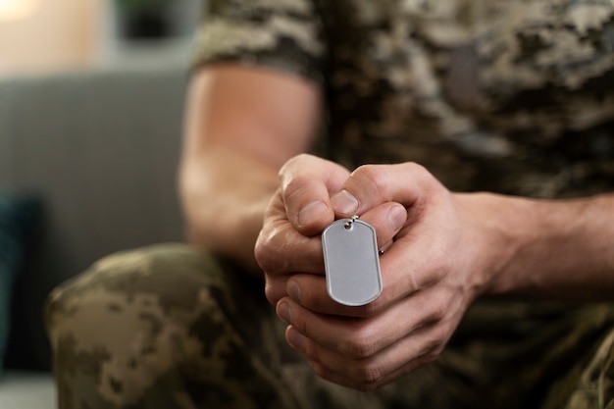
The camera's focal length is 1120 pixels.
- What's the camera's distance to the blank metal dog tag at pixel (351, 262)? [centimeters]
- 62.8 centimeters.
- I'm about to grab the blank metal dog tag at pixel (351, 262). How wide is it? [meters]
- 0.031 meters.
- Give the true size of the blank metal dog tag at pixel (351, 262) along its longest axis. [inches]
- 1.9 inches.
